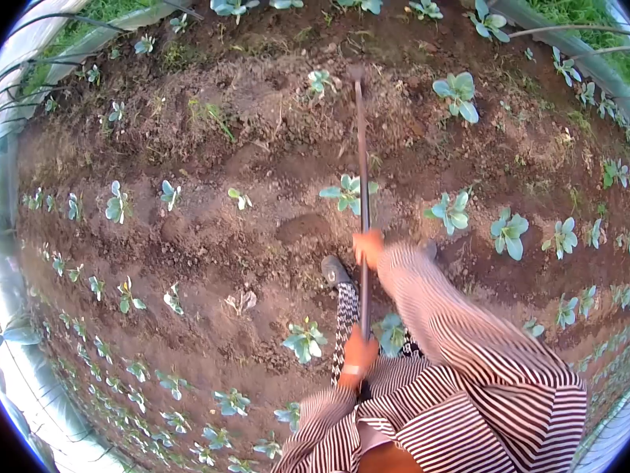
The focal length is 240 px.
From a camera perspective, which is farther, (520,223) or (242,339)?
(242,339)

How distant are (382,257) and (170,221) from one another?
1195 millimetres

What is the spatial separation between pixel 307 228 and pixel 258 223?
236 millimetres

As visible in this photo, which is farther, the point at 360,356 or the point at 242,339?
the point at 242,339

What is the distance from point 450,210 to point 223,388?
164.4 centimetres

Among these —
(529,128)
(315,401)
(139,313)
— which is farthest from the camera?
(139,313)

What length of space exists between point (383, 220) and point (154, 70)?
1.668 meters

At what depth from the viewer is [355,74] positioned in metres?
0.938

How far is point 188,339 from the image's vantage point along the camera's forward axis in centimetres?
132.7

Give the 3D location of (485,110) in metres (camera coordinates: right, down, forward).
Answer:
(0.898, -0.661, 0.911)

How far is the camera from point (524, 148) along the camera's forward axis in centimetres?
87.3

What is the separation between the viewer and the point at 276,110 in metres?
1.042

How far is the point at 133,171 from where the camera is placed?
121.9 centimetres

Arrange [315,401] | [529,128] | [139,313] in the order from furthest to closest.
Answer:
[139,313]
[529,128]
[315,401]

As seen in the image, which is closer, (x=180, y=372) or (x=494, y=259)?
(x=494, y=259)

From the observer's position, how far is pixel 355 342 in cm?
48.1

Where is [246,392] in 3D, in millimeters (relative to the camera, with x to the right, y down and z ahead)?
(-437, 981, 1242)

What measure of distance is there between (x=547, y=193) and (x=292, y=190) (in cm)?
147.5

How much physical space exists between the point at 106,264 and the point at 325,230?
1636 mm

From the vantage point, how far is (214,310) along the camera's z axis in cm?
124.9

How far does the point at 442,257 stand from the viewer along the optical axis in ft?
3.526

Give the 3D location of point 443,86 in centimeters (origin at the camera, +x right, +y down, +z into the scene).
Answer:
(58.1, -68.0, 83.0)

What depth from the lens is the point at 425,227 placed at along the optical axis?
1028mm
